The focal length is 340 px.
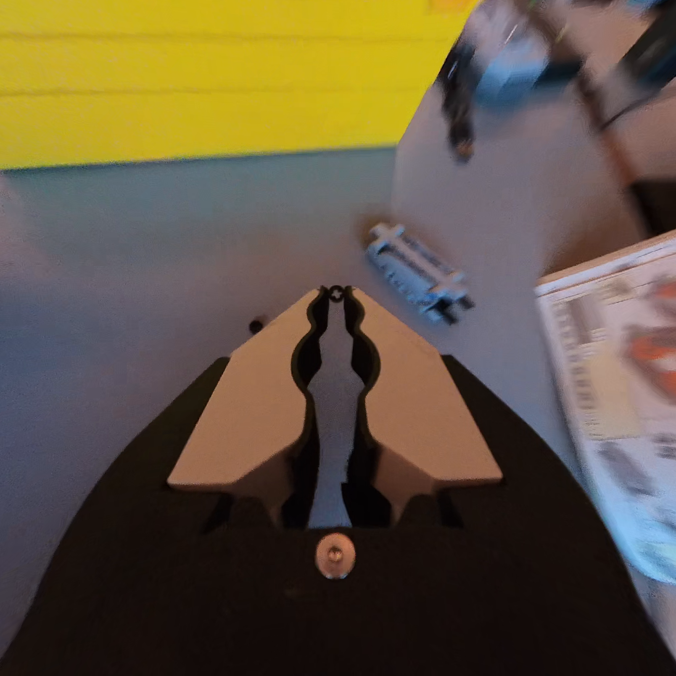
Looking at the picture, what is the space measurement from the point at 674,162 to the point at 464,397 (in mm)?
414

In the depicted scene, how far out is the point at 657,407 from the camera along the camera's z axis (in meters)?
0.17

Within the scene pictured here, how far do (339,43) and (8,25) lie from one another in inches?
5.62

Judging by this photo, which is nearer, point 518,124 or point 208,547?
point 208,547

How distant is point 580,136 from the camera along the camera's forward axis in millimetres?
302

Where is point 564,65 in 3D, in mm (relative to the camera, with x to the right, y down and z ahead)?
(214, -258, 303)

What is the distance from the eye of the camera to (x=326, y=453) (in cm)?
18.1

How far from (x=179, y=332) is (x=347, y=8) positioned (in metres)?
0.18

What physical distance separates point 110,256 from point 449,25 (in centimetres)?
22.8

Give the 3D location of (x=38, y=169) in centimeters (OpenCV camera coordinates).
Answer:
(-18.4, -10.4, 20.4)

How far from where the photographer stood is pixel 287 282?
208mm

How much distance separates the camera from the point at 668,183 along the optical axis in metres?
0.30

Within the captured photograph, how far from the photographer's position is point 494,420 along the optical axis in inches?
3.04

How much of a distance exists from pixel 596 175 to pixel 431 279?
0.22m

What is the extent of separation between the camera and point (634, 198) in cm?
29.6

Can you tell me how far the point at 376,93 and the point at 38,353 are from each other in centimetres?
24.2

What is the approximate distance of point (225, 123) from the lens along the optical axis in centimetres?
20.2

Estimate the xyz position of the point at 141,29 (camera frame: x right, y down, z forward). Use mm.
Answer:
(-87, -137, 144)

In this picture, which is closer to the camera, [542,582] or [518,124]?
[542,582]

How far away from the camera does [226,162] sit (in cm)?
22.8
